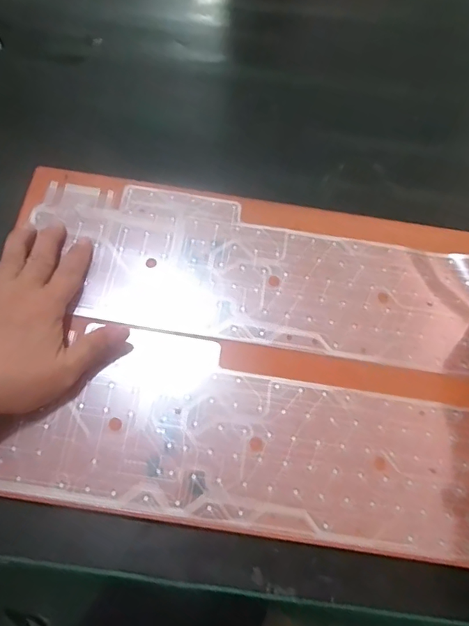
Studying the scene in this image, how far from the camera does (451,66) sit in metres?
2.427

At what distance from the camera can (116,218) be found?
413 mm

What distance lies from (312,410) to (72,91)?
409 millimetres

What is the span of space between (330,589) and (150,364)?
0.205 metres

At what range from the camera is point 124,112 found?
0.521 m

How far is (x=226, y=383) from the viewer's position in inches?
14.51

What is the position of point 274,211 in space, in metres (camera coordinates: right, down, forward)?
(0.036, -0.092, 0.428)

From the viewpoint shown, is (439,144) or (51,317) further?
(439,144)

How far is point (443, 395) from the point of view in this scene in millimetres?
379

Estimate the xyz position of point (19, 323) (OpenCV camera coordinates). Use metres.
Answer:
(-0.153, 0.008, 0.330)

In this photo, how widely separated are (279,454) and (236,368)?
73mm

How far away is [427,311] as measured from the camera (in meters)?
0.401

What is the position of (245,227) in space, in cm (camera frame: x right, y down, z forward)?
(1.0, -7.5, 41.8)

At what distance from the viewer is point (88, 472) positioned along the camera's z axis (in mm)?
334

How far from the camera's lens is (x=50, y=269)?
1.216ft

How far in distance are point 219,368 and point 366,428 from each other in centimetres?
12.1

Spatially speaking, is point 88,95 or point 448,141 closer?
point 88,95

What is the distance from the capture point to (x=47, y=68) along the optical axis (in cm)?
48.7

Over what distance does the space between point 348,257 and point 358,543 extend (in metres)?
0.226

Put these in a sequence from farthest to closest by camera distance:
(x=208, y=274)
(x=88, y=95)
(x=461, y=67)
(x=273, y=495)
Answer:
(x=461, y=67) → (x=88, y=95) → (x=208, y=274) → (x=273, y=495)

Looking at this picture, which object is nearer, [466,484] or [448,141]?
[466,484]

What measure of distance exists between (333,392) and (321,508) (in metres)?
0.085

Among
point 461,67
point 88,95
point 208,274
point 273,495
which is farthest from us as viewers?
point 461,67
